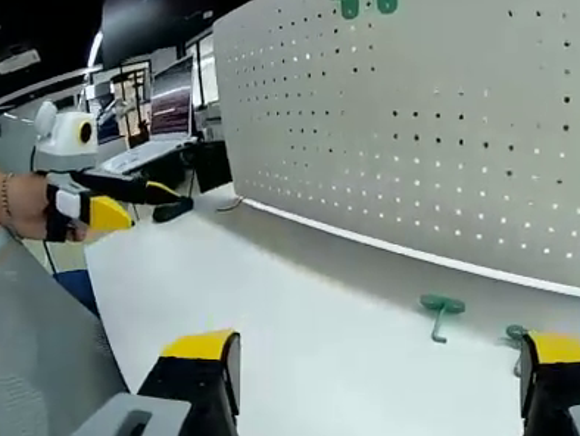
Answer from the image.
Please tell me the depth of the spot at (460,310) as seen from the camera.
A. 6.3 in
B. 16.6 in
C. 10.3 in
C. 10.3 in
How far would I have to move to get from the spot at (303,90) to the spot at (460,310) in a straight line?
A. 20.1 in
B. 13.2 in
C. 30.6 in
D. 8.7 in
B. 13.2 in
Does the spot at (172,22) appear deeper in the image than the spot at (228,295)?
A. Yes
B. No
A. Yes
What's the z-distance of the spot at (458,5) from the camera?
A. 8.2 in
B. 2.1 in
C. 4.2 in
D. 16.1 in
A. 8.2 in
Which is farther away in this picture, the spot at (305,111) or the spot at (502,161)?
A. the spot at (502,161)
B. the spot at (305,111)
B. the spot at (305,111)
